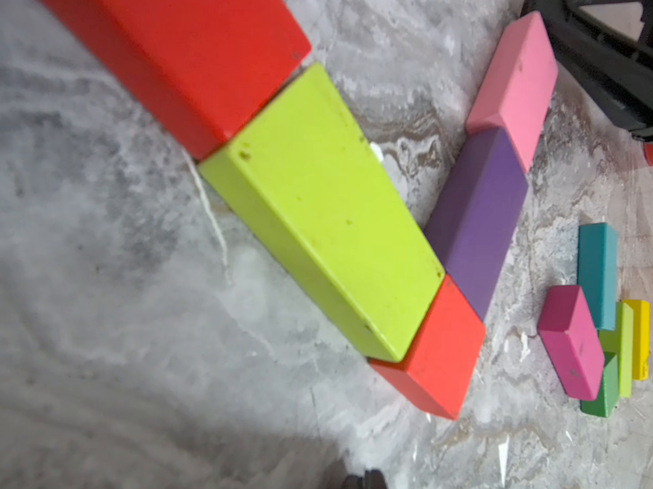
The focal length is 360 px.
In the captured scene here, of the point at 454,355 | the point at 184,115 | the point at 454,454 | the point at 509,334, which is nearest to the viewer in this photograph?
the point at 184,115

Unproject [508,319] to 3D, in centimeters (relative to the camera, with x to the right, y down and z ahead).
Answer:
(8.1, 3.1, 15.0)

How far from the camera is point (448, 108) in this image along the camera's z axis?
131mm

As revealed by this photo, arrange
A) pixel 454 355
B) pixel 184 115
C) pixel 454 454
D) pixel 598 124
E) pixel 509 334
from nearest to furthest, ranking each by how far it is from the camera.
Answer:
pixel 184 115, pixel 454 355, pixel 454 454, pixel 509 334, pixel 598 124

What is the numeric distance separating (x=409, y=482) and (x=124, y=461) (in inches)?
3.20

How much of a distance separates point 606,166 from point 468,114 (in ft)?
0.632

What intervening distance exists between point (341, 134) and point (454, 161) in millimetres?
68

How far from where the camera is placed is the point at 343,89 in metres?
0.100

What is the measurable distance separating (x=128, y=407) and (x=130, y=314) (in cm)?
1.5

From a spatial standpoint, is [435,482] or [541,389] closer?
[435,482]

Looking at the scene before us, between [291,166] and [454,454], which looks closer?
[291,166]

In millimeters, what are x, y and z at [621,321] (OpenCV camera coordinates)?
(197, 48, 218)

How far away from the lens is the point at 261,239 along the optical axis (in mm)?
81

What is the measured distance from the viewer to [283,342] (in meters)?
0.083

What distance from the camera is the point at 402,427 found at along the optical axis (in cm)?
10.5

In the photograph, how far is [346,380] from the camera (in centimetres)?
9.3

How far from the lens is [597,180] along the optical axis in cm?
23.9

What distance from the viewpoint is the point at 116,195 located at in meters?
0.067

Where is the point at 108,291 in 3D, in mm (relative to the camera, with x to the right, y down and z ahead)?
(-36, 8, 65)

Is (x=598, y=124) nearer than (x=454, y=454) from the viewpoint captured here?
No

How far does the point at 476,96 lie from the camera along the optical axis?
14.3cm

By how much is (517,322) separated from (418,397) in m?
0.084

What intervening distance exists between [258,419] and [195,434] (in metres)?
0.013
